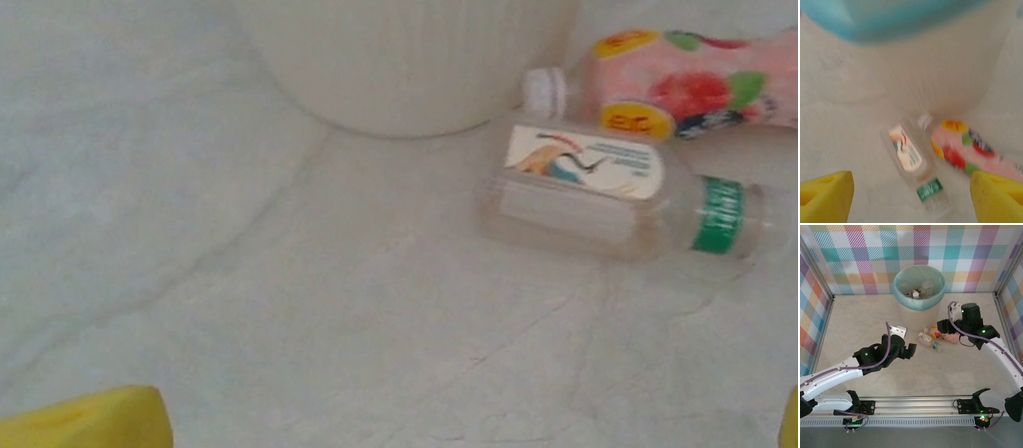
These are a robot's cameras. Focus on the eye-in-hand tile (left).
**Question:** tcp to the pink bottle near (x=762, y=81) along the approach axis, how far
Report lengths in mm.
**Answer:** 261 millimeters

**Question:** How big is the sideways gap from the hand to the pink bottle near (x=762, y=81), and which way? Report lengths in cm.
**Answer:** 16.1 centimeters right

